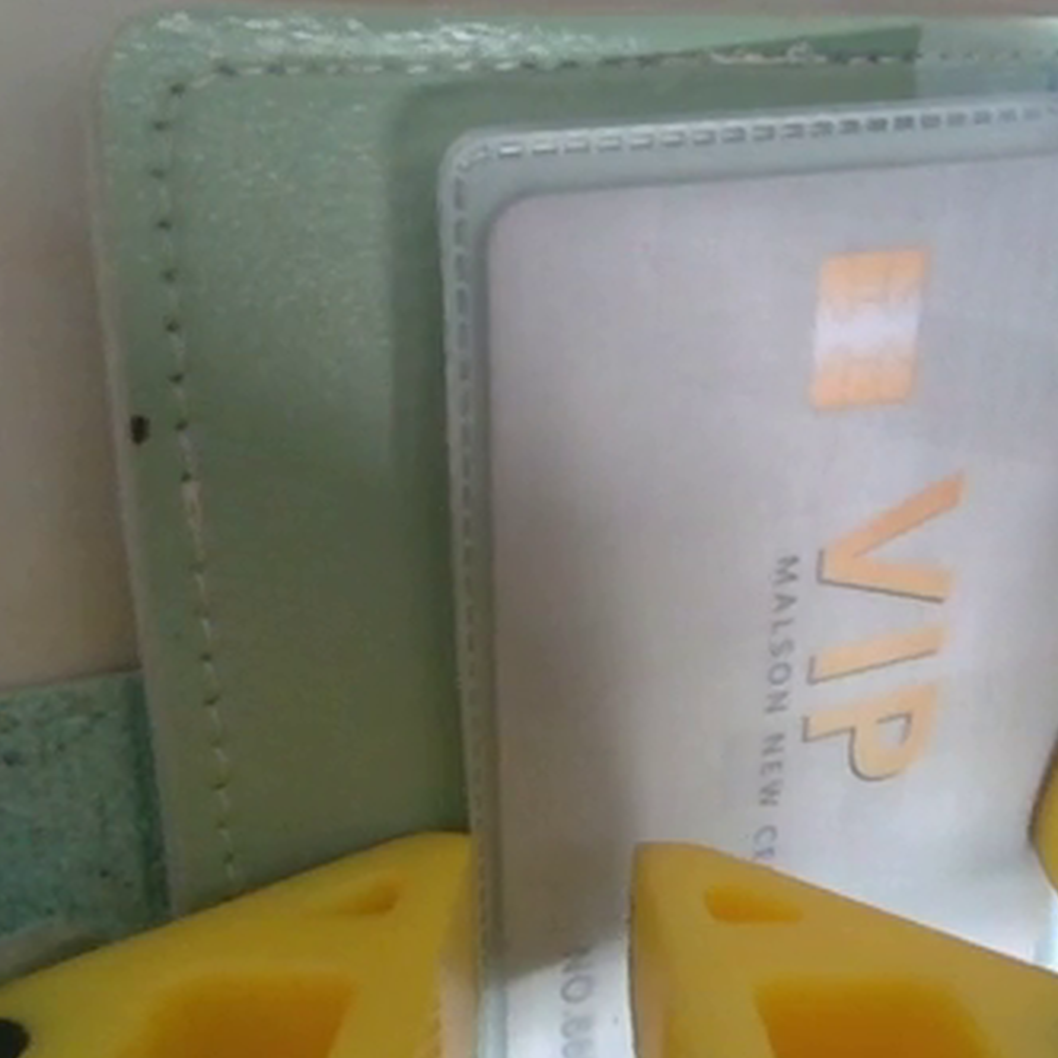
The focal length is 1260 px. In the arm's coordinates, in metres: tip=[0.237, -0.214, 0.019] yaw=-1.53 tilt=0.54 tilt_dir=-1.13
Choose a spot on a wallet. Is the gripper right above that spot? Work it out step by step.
Wallet: at (282, 466)
Where the gripper would land: (556, 898)
Offset right in the picture ~ -0.019 m
Offset up in the picture ~ 0.036 m
Picture right, in the arm's axes = (cos(yaw), sin(yaw)) = (cos(-1.53), sin(-1.53)) = (0.041, -0.999)
Picture up, in the arm's axes = (-sin(yaw), cos(yaw)) = (0.999, 0.041)
Move = offset right * picture right + offset up * picture up = -0.019 * (0.041, -0.999) + 0.036 * (0.999, 0.041) = (0.035, 0.020) m
New position = tip + move = (0.237, -0.214) + (0.035, 0.020) = (0.272, -0.194) m
Distance to move = sqrt(0.035**2 + 0.020**2) = 0.040 m
Lined up (within 0.02 m)? 0.040 >= 0.02, so no
